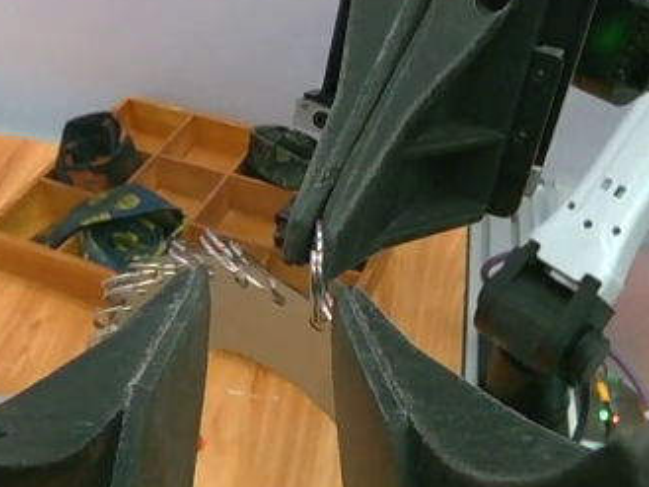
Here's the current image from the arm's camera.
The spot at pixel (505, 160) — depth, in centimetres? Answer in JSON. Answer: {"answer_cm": 22.5}
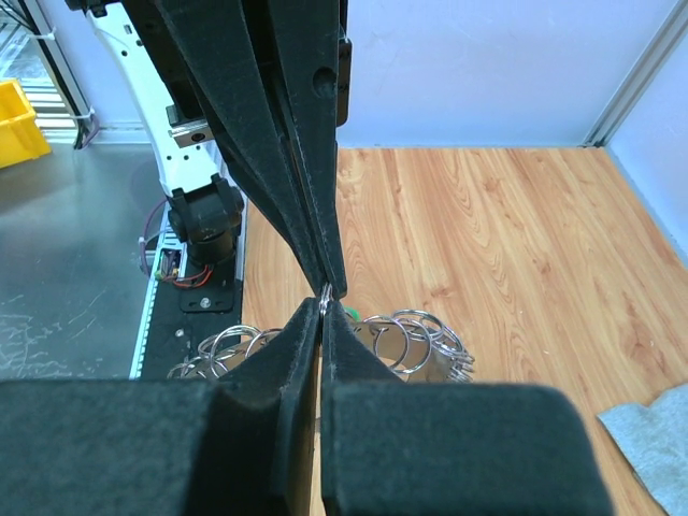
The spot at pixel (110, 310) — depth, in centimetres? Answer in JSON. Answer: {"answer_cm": 55.4}
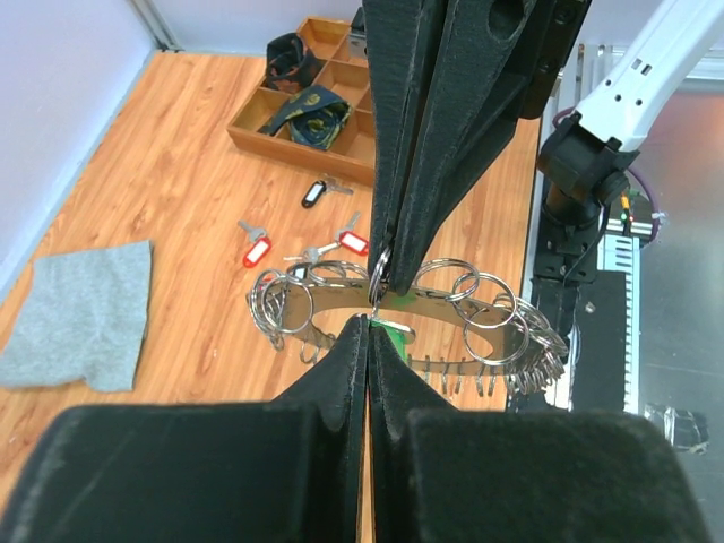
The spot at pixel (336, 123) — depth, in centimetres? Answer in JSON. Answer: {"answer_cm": 61.5}
